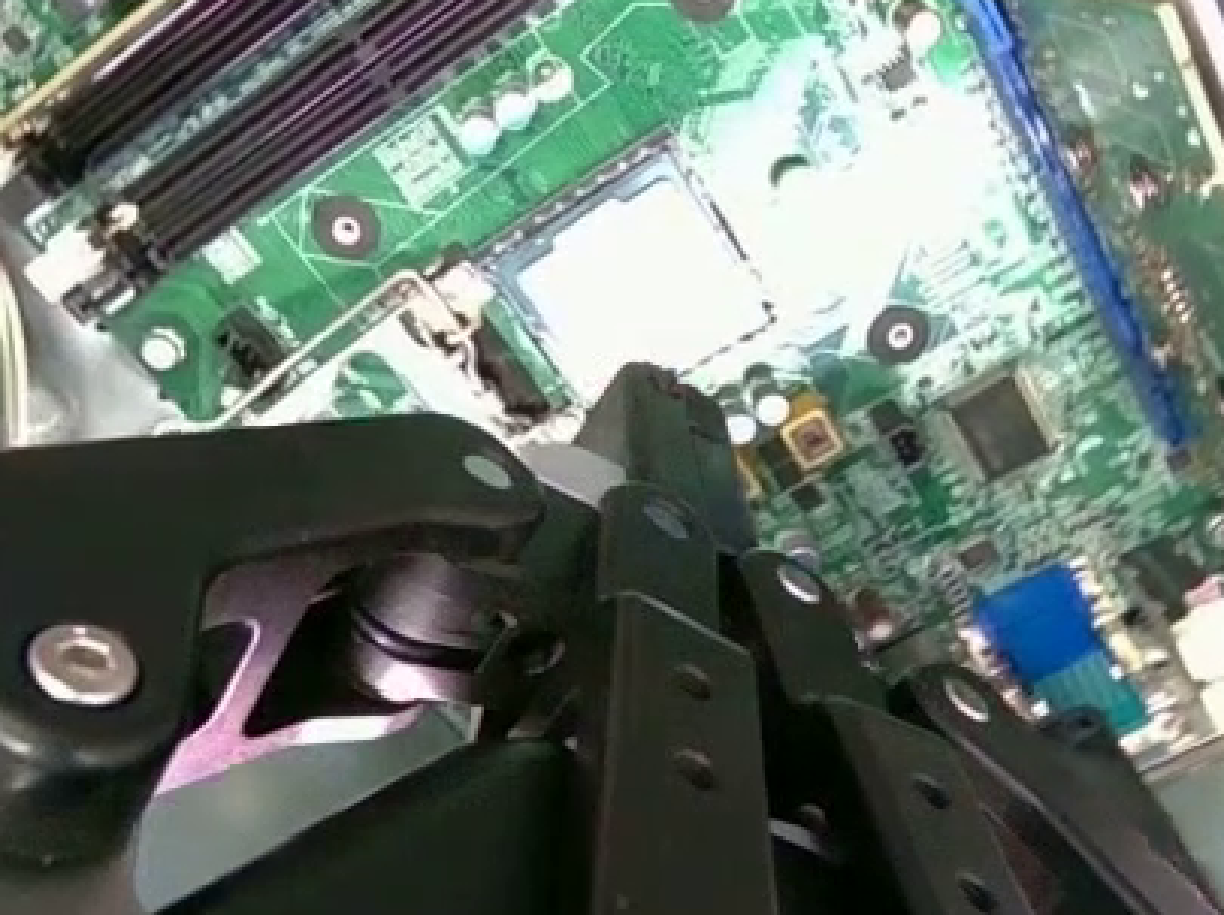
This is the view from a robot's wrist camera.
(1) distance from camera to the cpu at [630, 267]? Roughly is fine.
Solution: 219 millimeters.
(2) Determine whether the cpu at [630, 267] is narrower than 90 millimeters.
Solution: Yes.
